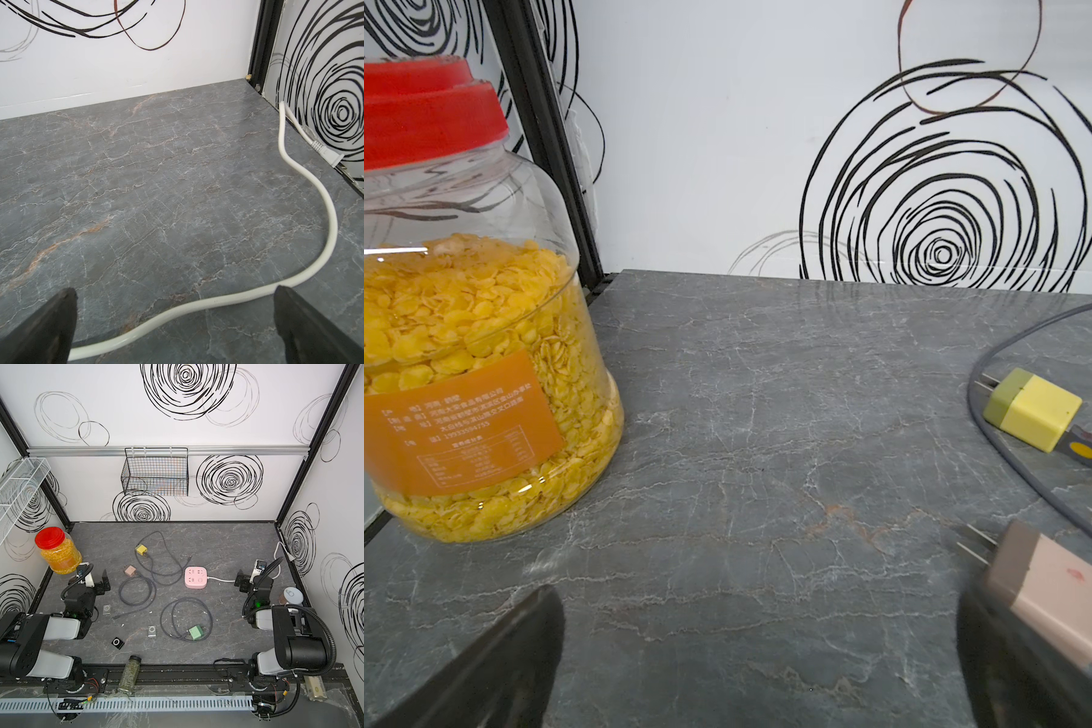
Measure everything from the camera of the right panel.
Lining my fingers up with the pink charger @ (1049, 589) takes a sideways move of 13 cm right.
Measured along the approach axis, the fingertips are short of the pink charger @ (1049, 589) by 6 cm.
